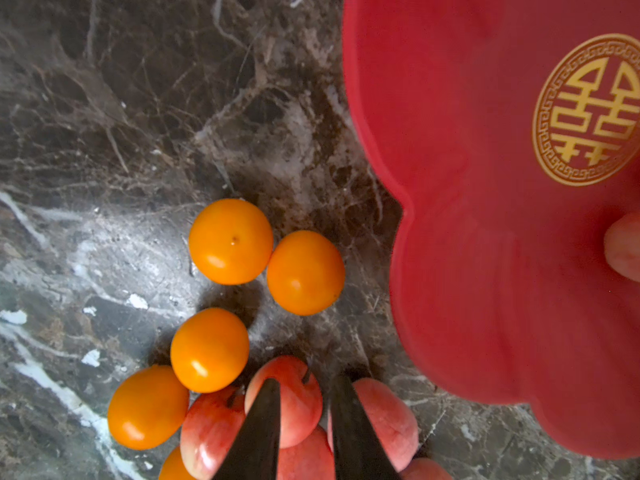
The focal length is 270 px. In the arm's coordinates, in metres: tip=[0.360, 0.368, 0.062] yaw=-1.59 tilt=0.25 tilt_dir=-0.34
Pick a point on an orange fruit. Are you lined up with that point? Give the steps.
Orange fruit: pixel (230, 235)
Going straight down, the gripper lands at: (299, 321)
Error right in the image ≈ -0.027 m
Error up in the image ≈ 0.049 m
Image right, in the arm's axes = (cos(yaw), sin(yaw)) = (cos(-1.59), sin(-1.59)) = (-0.019, -1.000)
Image up, in the arm's axes = (-sin(yaw), cos(yaw)) = (1.000, -0.019)
Move = error right · image right + error up · image up = -0.027 · (-0.019, -1.000) + 0.049 · (1.000, -0.019) = (0.050, 0.026) m
Target = tip + move = (0.360, 0.368) + (0.050, 0.026) = (0.410, 0.394) m
Length of the move = √(0.050² + 0.026²) = 0.056 m
Lined up (within 0.02 m)? 0.056 ≥ 0.02, so no
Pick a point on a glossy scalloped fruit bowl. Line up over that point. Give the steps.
Glossy scalloped fruit bowl: pixel (523, 324)
Going straight down, the gripper lands at: (299, 321)
Error right in the image ≈ 0.096 m
Error up in the image ≈ 0.011 m
Image right, in the arm's axes = (cos(yaw), sin(yaw)) = (cos(-1.59), sin(-1.59)) = (-0.019, -1.000)
Image up, in the arm's axes = (-sin(yaw), cos(yaw)) = (1.000, -0.019)
Move = error right · image right + error up · image up = 0.096 · (-0.019, -1.000) + 0.011 · (1.000, -0.019) = (0.009, -0.096) m
Target = tip + move = (0.360, 0.368) + (0.009, -0.096) = (0.369, 0.272) m
Length of the move = √(0.009² + (-0.096)²) = 0.096 m
Lined up already (within 0.02 m)? 0.096 ≥ 0.02, so no
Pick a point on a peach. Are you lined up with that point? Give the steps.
Peach: pixel (286, 369)
Going straight down, the gripper lands at: (299, 321)
Error right in the image ≈ -0.007 m
Error up in the image ≈ -0.015 m
Image right, in the arm's axes = (cos(yaw), sin(yaw)) = (cos(-1.59), sin(-1.59)) = (-0.019, -1.000)
Image up, in the arm's axes = (-sin(yaw), cos(yaw)) = (1.000, -0.019)
Move = error right · image right + error up · image up = -0.007 · (-0.019, -1.000) + (-0.015) · (1.000, -0.019) = (-0.015, 0.007) m
Target = tip + move = (0.360, 0.368) + (-0.015, 0.007) = (0.345, 0.375) m
Length of the move = √((-0.015)² + 0.007²) = 0.017 m
Lined up (within 0.02 m)? 0.017 < 0.02, so yes
